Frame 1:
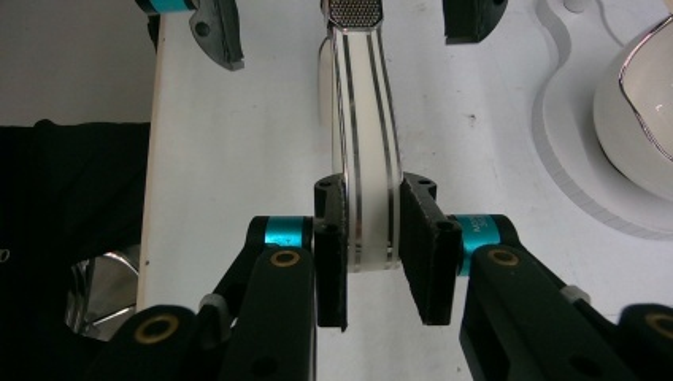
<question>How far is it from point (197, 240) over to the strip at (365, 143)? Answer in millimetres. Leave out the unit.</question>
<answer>187</answer>
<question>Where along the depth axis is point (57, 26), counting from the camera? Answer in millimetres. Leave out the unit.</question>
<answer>1156</answer>
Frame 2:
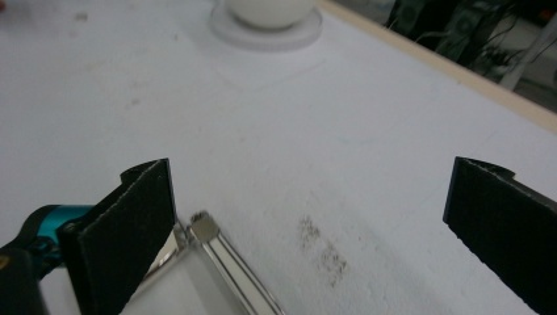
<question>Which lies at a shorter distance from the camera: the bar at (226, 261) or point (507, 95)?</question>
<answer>bar at (226, 261)</answer>
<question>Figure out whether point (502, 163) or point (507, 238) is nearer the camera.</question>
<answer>point (507, 238)</answer>
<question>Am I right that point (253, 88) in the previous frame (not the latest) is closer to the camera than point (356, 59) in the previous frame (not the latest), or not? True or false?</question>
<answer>False.</answer>
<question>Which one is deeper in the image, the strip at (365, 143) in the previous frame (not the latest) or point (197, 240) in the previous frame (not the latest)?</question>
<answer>point (197, 240) in the previous frame (not the latest)</answer>
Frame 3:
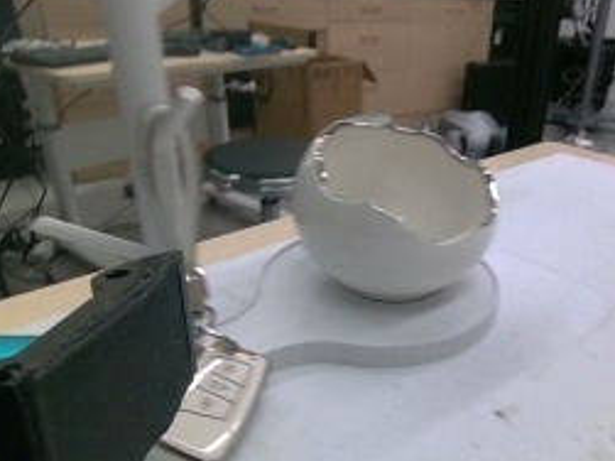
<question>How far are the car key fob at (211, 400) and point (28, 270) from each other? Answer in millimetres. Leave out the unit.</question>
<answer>1717</answer>
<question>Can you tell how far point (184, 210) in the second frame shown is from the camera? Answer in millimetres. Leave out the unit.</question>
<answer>221</answer>
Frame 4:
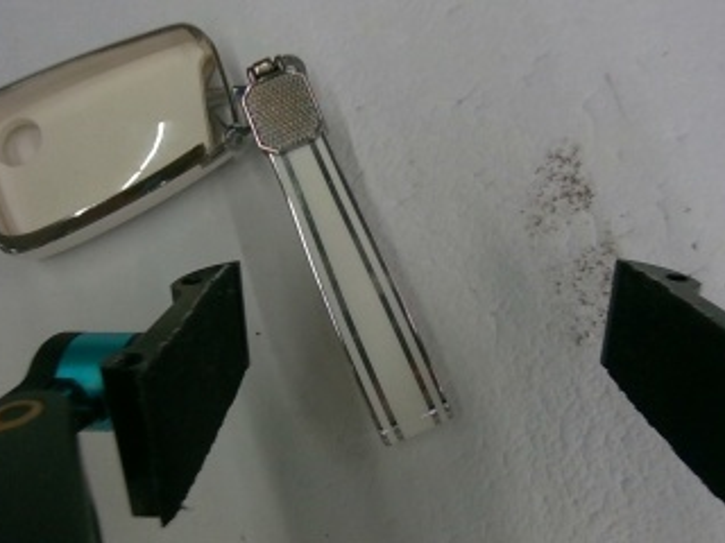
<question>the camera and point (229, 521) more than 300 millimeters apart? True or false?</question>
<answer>False.</answer>
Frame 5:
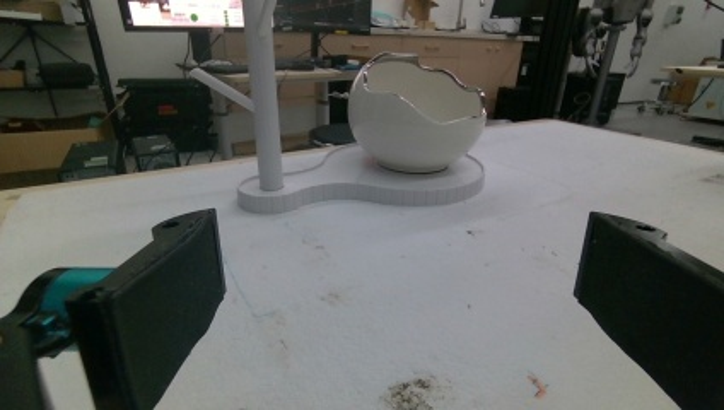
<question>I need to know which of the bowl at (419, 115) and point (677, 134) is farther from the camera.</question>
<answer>point (677, 134)</answer>
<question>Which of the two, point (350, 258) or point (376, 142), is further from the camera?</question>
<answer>point (376, 142)</answer>
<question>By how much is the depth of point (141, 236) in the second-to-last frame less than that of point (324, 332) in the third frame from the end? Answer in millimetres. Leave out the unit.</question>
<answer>189</answer>
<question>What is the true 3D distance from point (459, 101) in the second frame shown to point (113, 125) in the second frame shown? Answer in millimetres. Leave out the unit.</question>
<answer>378</answer>
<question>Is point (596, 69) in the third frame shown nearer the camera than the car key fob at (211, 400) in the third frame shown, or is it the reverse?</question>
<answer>car key fob at (211, 400) in the third frame shown</answer>
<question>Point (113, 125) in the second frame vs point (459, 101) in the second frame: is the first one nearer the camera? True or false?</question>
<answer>True.</answer>
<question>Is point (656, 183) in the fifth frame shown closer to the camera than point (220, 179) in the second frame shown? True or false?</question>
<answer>False.</answer>
